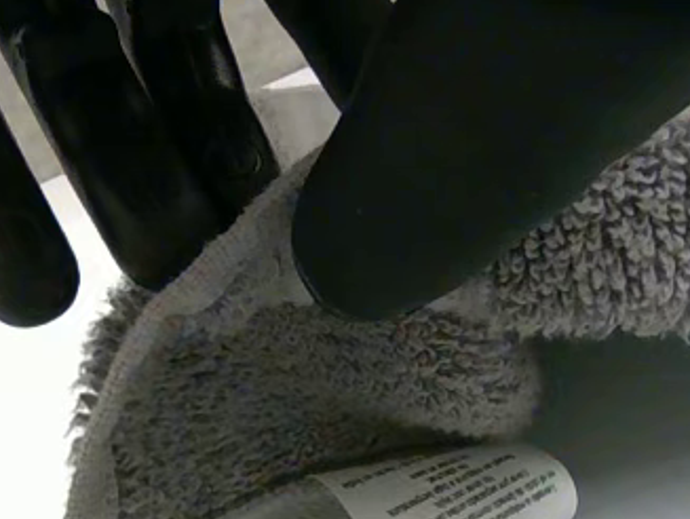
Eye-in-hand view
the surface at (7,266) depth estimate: 0.119 metres
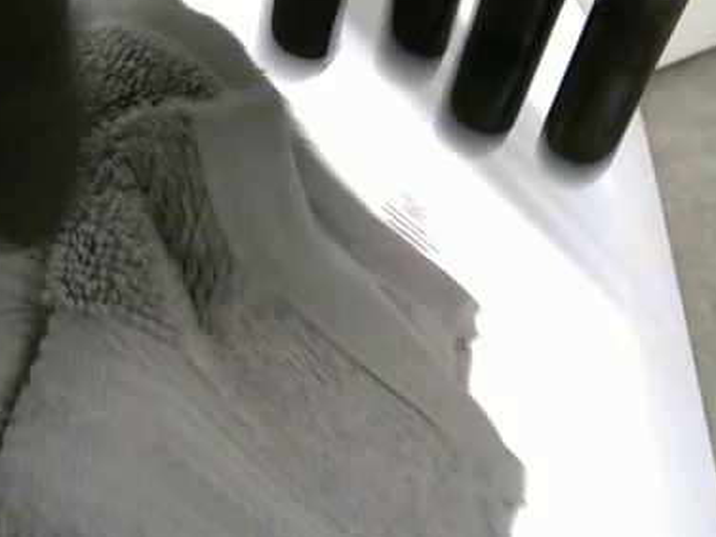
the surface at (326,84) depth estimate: 0.307 metres
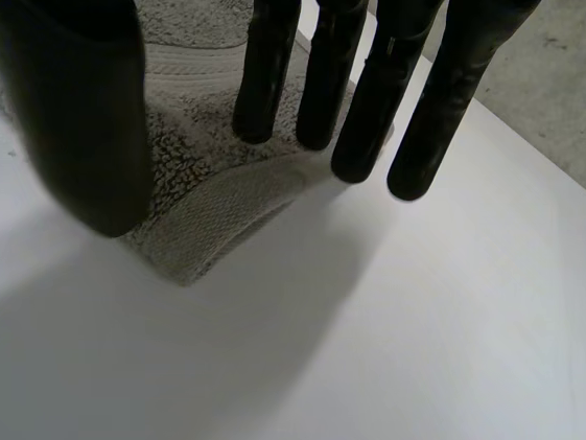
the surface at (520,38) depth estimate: 0.545 metres
